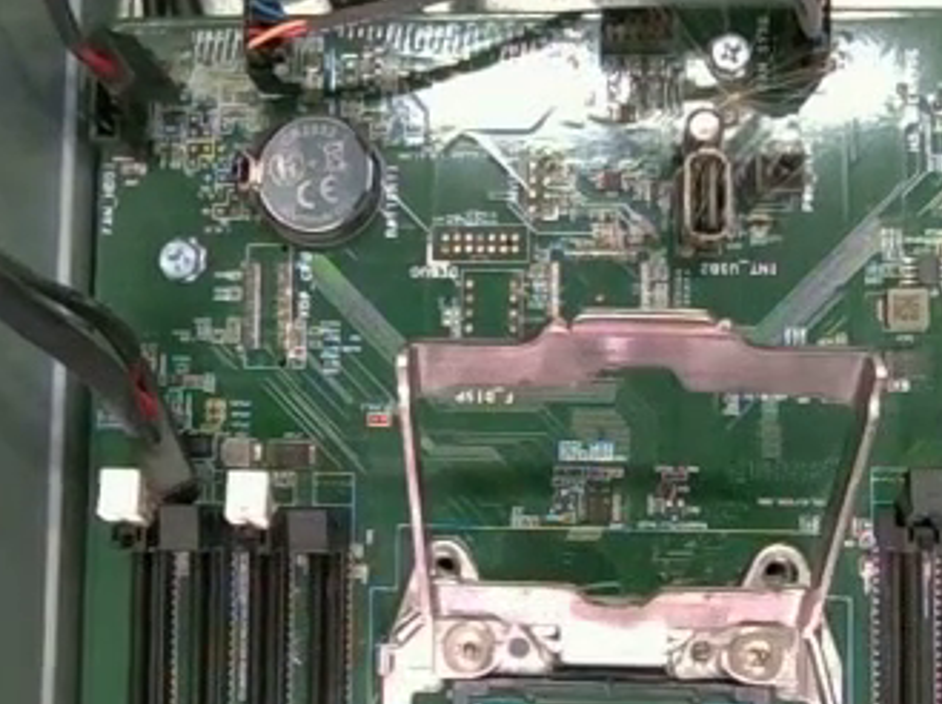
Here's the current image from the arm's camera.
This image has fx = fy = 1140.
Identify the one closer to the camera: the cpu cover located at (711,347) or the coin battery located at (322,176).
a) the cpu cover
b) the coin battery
a) the cpu cover
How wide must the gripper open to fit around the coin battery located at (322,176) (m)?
0.022 metres.
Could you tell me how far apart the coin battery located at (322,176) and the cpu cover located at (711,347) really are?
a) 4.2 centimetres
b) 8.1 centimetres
b) 8.1 centimetres
